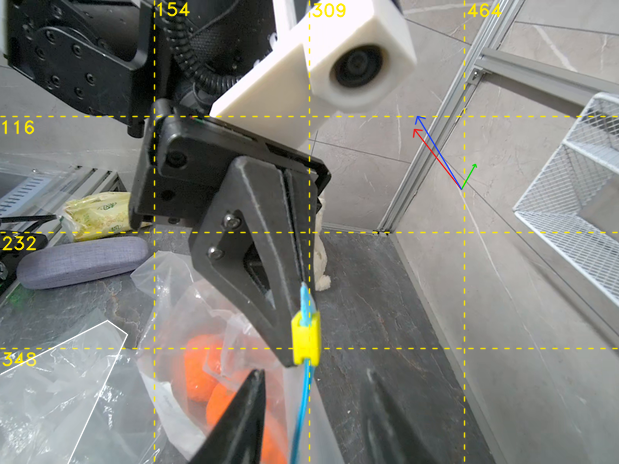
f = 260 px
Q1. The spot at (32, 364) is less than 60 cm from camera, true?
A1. yes

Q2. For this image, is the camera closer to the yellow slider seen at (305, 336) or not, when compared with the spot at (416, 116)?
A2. yes

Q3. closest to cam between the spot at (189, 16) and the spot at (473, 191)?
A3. spot at (189, 16)

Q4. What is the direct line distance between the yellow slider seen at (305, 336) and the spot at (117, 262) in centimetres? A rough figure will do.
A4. 45

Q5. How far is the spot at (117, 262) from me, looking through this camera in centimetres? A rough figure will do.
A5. 42

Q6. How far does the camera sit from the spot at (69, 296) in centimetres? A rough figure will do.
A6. 40

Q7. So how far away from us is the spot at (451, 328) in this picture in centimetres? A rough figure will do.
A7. 52

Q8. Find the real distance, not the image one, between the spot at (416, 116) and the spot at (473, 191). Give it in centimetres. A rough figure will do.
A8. 21

